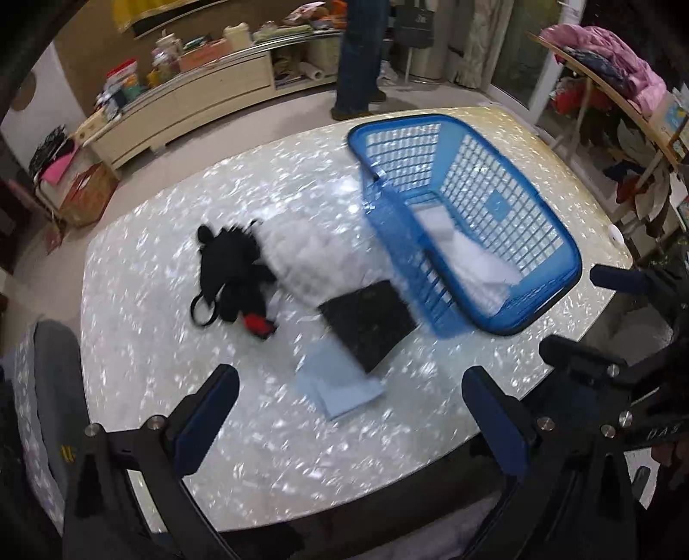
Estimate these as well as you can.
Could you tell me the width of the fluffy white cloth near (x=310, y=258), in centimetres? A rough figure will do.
Around 10 cm
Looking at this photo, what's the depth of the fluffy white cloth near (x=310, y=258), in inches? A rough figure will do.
Around 13 in
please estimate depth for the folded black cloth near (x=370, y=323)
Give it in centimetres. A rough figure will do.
Around 30 cm
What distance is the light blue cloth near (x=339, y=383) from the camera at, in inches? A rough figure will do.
Around 11 in
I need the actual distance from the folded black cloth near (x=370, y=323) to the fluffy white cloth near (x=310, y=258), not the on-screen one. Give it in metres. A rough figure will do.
Around 0.11 m
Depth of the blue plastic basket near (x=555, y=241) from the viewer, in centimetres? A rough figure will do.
Around 23 cm
